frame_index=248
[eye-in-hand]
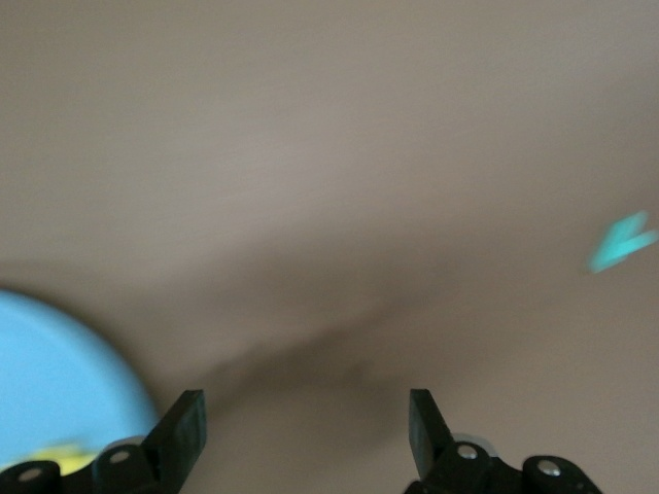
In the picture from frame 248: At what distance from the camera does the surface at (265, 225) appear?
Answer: 227 mm
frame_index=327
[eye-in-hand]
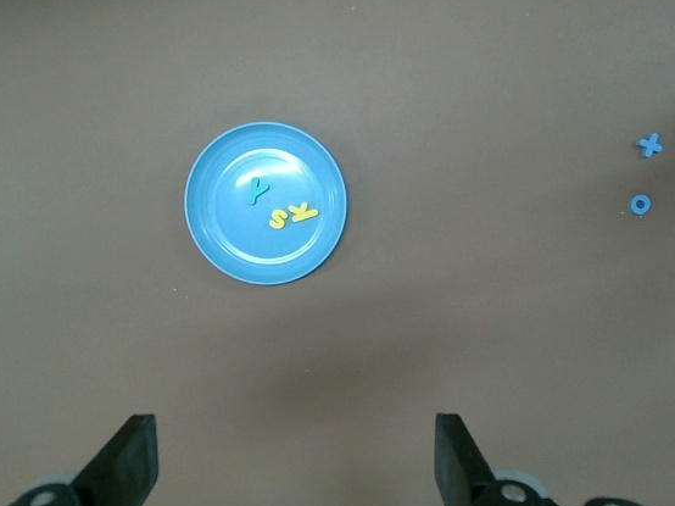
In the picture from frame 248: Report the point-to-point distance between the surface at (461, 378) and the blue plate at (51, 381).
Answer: 232 mm
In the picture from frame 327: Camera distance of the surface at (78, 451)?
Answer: 629 mm
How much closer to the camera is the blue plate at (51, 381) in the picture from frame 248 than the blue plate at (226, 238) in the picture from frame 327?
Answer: 383 mm
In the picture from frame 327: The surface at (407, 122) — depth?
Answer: 589 mm
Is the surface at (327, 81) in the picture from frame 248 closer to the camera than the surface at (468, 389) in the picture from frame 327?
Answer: Yes
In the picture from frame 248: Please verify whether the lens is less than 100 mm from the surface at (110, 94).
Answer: No
